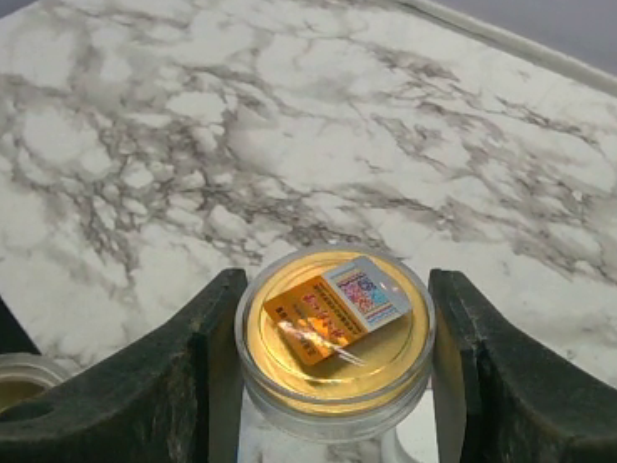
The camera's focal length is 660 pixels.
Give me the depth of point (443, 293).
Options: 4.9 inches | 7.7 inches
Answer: 4.9 inches
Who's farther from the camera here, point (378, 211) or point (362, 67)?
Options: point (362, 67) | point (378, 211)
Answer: point (362, 67)
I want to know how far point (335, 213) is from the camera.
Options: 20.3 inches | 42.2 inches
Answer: 20.3 inches
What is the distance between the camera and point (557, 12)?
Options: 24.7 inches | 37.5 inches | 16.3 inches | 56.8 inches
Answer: 24.7 inches
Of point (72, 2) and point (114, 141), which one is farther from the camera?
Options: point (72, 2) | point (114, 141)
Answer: point (72, 2)
